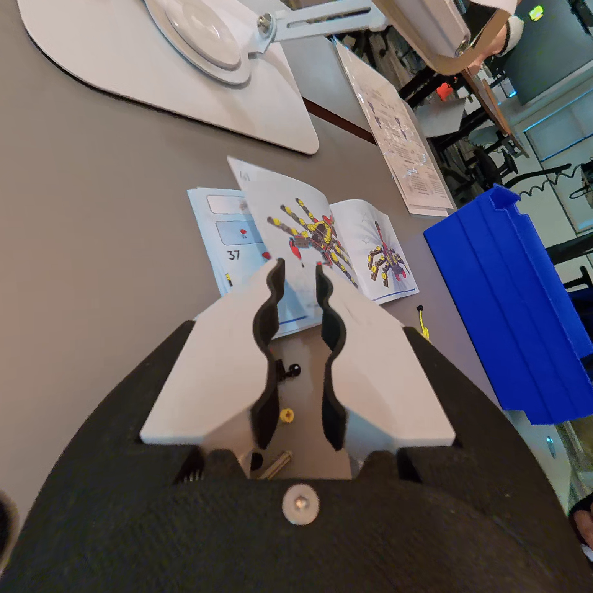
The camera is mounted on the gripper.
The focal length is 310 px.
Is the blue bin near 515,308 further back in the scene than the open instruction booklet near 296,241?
Yes
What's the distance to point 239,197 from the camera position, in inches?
8 in
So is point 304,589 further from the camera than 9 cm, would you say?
No
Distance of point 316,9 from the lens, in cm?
25 cm
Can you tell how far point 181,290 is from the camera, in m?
0.17 m
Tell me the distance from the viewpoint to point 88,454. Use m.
0.06 m
